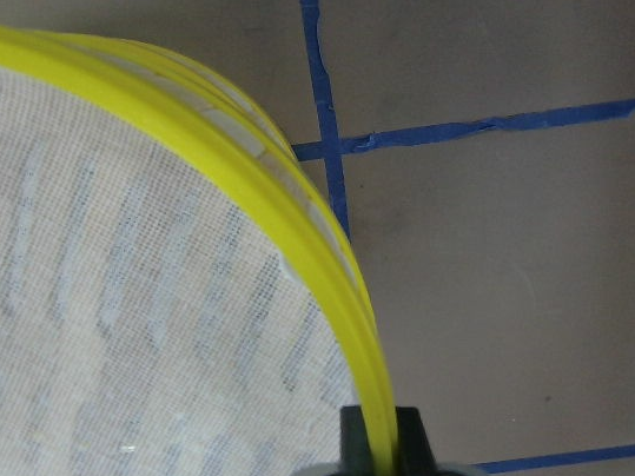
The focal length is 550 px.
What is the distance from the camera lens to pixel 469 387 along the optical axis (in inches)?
14.22

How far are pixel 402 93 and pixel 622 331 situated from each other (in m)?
0.211

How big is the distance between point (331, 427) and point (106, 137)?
0.103 meters

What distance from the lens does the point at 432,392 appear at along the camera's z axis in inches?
14.28

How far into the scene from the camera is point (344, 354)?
0.418 feet

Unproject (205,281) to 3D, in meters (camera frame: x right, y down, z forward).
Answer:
(-0.033, 0.013, 0.162)

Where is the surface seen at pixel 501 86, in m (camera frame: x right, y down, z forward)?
(0.103, -0.085, 0.304)

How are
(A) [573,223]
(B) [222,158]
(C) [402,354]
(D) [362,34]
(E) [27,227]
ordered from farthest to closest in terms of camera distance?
1. (C) [402,354]
2. (A) [573,223]
3. (D) [362,34]
4. (E) [27,227]
5. (B) [222,158]

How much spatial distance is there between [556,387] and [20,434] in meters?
0.315

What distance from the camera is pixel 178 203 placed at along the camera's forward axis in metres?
0.153

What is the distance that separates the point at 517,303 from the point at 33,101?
0.958 feet

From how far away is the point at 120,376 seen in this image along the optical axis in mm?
178

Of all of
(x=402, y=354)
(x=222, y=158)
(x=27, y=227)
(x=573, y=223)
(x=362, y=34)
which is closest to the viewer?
(x=222, y=158)

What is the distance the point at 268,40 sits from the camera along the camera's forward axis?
11.81 inches

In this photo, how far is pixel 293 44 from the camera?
300mm

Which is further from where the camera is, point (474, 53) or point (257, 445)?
point (474, 53)

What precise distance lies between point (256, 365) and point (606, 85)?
258mm

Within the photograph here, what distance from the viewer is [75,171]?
0.155 meters

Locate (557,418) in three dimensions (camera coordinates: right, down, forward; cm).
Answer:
(16.4, 12.4, 36.7)

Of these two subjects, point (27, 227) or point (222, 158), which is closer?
point (222, 158)

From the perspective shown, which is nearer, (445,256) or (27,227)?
(27,227)

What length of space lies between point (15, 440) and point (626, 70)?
33.7 cm

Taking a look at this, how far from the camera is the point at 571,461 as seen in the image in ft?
1.238
